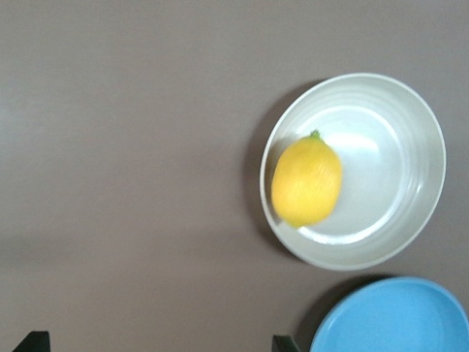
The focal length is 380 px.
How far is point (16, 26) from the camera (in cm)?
34.1
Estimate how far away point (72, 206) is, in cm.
37.7
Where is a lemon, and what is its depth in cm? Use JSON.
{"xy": [307, 179], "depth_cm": 33.4}
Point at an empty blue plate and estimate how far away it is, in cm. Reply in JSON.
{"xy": [390, 346], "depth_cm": 43.9}
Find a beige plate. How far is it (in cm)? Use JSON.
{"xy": [386, 168], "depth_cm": 39.8}
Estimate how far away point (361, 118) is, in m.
0.38
